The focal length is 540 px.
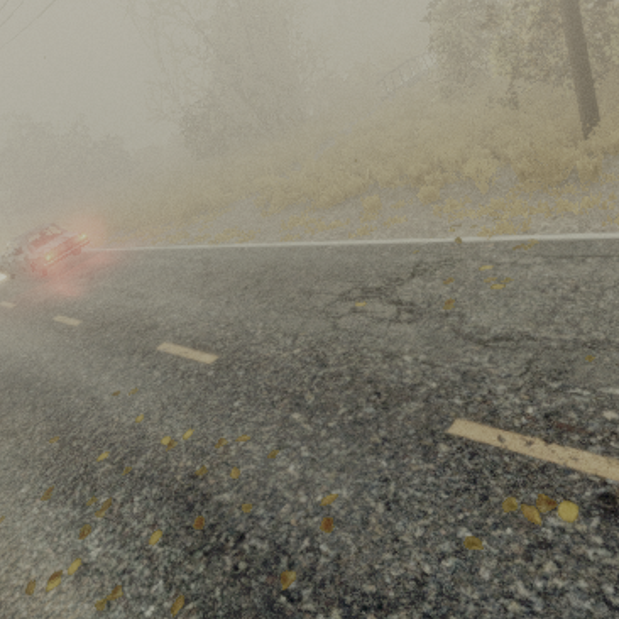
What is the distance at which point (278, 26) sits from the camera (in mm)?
23187

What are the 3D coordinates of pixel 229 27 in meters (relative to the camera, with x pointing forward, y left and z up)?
(22.52, 3.55, 12.53)

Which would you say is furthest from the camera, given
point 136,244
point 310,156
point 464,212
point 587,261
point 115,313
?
point 310,156

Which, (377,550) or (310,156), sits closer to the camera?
(377,550)

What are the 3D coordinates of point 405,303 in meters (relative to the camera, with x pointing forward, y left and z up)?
(7.03, -1.13, 0.11)

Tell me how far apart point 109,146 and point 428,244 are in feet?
111

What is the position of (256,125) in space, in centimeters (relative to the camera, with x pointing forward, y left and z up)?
(2425, 250, 856)

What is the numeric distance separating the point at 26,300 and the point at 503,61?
44.9ft

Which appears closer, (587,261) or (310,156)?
(587,261)

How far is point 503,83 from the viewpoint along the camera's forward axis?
16231 millimetres

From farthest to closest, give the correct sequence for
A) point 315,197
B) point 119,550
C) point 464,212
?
1. point 315,197
2. point 464,212
3. point 119,550

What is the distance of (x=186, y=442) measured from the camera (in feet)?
19.6

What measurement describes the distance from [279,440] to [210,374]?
1.92 meters

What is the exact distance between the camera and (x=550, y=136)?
10478 mm

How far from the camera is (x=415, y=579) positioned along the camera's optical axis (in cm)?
387

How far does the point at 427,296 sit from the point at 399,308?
1.21 ft

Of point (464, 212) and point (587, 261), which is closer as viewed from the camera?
point (587, 261)

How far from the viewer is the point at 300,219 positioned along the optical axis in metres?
12.3

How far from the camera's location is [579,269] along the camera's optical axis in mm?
6466

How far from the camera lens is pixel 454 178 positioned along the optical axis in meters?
11.1

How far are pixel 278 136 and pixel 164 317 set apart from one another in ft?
57.5

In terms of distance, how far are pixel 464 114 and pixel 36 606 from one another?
1535 cm
